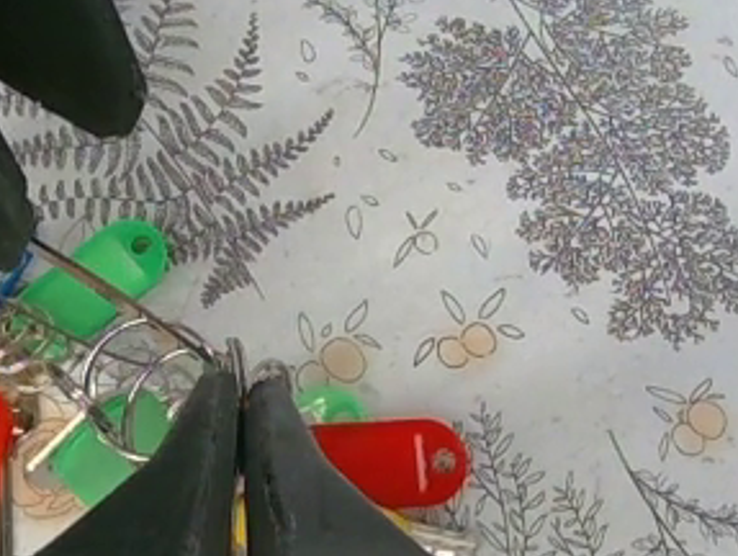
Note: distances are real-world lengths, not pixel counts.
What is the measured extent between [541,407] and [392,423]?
0.133ft

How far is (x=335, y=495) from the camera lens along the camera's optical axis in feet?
0.325

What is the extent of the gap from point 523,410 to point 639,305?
44mm

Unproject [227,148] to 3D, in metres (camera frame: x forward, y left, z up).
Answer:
(0.295, 0.042, 0.038)

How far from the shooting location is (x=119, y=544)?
8.3 cm

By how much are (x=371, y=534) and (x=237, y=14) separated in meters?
0.251

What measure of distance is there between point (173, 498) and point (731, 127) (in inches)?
9.83

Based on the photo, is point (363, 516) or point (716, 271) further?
point (716, 271)

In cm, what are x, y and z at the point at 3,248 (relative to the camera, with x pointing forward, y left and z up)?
(13.9, 5.2, 0.4)

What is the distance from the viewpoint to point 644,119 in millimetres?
304

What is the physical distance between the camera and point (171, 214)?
11.26 inches

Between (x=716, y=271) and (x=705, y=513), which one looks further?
(x=716, y=271)

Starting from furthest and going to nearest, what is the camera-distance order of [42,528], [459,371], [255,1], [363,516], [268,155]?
[255,1], [268,155], [459,371], [42,528], [363,516]

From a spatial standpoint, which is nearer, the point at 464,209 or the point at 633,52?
the point at 464,209

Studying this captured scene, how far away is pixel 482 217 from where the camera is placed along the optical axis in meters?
0.289

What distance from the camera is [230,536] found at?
0.087 metres

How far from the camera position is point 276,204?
28.8 cm

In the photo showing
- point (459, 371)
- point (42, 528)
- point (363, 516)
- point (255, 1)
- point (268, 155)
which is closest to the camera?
point (363, 516)

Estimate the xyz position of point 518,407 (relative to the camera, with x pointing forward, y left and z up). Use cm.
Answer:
(26.9, -3.8, -3.4)

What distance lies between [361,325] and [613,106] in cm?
10.1

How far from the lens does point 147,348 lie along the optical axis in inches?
10.54

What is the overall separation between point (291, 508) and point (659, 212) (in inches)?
8.68

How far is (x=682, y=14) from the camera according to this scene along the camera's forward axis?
31.8cm
